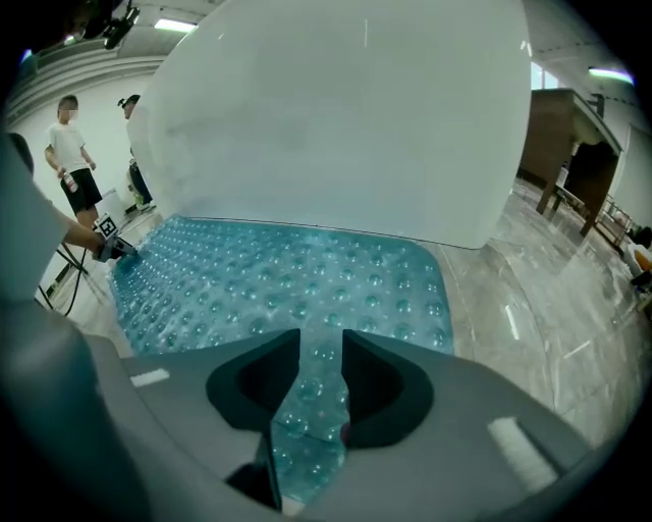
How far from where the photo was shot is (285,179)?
1.010 feet

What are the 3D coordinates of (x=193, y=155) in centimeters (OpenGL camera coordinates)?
(-38.8, 29.8, -33.2)

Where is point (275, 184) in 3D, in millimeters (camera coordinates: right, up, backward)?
(-104, 159, -320)

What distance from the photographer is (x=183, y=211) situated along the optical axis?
20.07 inches

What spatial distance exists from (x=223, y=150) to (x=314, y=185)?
0.26m

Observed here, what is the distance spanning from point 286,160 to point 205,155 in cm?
27.0

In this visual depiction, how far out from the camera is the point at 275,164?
29.3cm

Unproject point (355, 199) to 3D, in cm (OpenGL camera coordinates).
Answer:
(6.4, 10.9, -28.9)

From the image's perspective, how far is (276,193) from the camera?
0.33m

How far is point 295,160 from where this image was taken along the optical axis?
0.28 metres

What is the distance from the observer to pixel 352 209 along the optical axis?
11.92 inches

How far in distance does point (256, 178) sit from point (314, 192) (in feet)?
0.49

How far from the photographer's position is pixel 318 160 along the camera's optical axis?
0.27m

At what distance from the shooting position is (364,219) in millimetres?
308

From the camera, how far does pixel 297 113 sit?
0.23 m
